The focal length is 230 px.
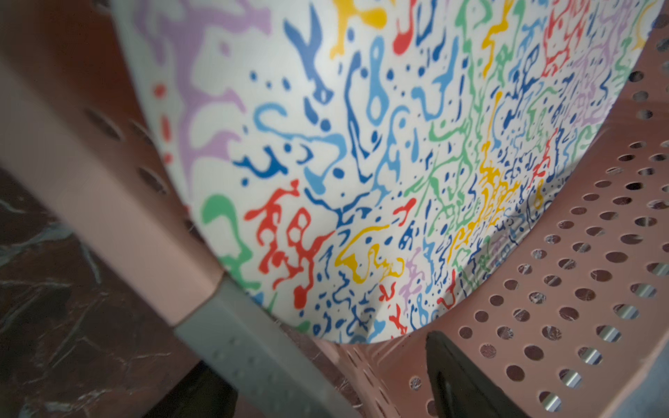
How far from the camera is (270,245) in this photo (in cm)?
6.3

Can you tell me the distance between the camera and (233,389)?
0.083 meters

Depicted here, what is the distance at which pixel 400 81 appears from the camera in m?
0.073

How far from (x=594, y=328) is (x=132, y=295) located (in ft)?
0.797

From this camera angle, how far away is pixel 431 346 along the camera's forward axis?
9.1cm

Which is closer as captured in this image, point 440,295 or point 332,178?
point 332,178

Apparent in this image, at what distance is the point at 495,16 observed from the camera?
0.286ft

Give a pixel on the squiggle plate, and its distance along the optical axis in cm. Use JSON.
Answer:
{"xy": [362, 163], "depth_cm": 7.5}

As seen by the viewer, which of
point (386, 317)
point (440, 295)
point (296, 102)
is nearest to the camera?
point (296, 102)

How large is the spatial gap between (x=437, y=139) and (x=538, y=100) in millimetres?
75

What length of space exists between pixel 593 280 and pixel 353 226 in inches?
6.56

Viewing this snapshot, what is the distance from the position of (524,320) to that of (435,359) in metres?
0.087

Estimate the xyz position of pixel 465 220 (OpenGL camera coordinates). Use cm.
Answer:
(7.4, -0.6, -13.1)

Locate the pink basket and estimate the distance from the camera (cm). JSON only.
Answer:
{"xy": [579, 253], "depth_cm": 15.5}

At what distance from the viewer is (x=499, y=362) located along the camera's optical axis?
0.124 metres

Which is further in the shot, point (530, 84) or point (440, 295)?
point (440, 295)

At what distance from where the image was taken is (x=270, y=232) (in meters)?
0.062

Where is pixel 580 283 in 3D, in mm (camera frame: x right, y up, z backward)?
(151, -43, -143)

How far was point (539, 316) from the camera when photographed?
134 mm
